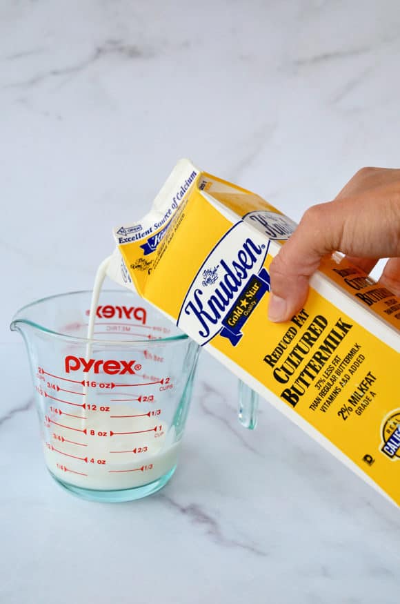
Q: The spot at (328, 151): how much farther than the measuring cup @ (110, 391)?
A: ~21.5 cm
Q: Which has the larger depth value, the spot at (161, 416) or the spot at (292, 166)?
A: The spot at (292, 166)
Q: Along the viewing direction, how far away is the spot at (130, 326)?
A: ~72.2 cm
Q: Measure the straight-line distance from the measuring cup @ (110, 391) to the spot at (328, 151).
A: ~32.3 cm
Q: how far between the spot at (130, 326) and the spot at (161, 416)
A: ~9.2 cm
